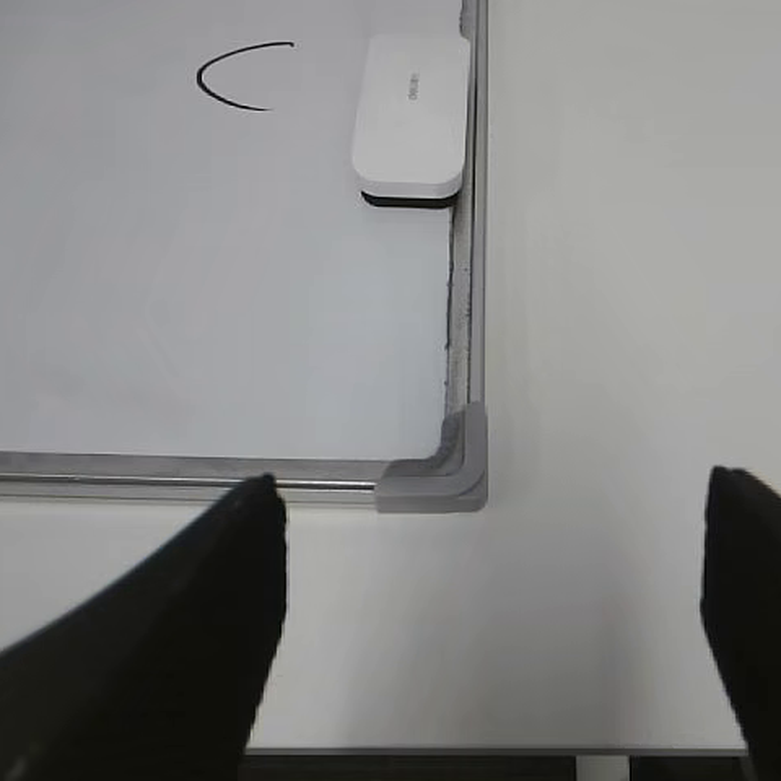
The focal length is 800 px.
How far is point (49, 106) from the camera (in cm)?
47.5
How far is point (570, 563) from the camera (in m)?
0.334
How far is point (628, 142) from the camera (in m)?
0.485
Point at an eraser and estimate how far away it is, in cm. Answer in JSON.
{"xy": [412, 113], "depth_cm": 45.4}
